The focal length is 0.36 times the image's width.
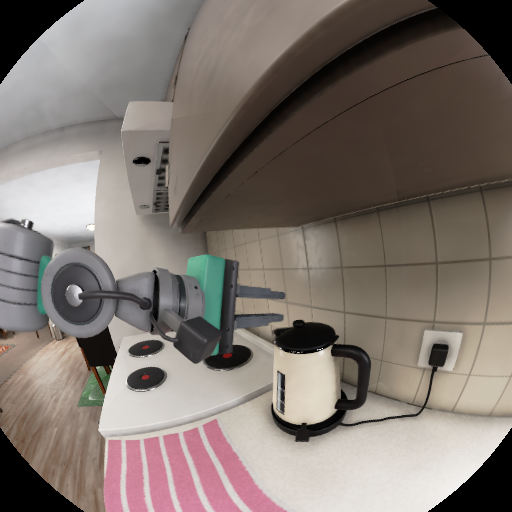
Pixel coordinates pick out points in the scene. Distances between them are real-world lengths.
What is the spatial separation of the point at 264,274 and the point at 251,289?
42.6cm

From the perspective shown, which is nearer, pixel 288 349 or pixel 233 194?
pixel 233 194

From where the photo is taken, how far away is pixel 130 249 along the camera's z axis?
936 mm

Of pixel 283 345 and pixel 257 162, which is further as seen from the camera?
pixel 283 345

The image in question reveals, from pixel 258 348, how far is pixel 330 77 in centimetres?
76.5

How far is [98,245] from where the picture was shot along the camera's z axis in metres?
0.825

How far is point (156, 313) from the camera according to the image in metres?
0.143

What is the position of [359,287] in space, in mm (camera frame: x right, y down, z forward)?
(224, 68, 356)

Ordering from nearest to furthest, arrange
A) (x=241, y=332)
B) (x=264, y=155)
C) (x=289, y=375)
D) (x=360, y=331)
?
1. (x=264, y=155)
2. (x=289, y=375)
3. (x=360, y=331)
4. (x=241, y=332)

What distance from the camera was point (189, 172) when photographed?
0.493 feet

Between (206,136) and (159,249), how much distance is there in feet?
3.555

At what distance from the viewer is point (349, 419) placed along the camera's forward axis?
9.99 inches

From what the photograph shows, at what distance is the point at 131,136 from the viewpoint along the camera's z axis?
0.313 m

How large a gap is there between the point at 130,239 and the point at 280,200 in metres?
1.069

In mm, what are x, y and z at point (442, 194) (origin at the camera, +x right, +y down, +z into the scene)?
(308, -102, 183)

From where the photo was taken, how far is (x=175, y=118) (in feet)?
0.804

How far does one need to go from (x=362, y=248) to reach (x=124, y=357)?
3.139 ft

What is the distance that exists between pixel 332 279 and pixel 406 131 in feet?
1.271

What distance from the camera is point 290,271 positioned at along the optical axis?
1.792 ft

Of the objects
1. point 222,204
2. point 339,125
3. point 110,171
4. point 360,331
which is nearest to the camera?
point 339,125

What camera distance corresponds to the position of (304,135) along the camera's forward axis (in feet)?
0.273

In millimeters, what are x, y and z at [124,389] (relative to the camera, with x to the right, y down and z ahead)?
(-420, 427, 377)

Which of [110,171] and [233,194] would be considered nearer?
[233,194]
